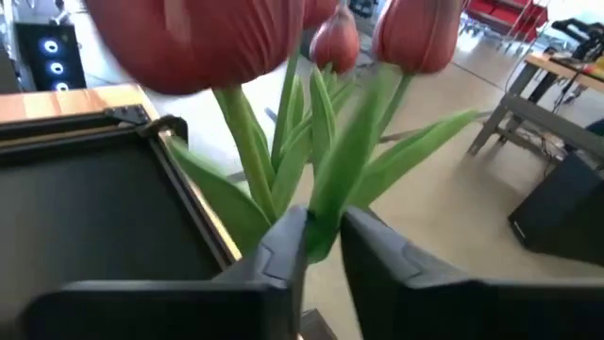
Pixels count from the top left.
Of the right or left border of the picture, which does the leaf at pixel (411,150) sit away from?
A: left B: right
A: left
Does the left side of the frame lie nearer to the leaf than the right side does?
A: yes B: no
B: no
